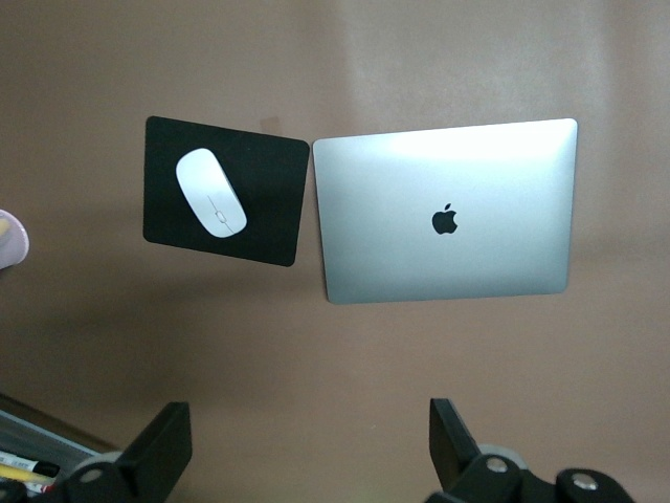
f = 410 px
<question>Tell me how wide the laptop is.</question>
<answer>roughly 8.3 in</answer>
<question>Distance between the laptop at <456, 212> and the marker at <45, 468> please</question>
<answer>roughly 27.5 in</answer>
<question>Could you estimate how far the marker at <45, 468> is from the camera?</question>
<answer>roughly 23.7 in</answer>
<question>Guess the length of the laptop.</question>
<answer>roughly 12.0 in</answer>
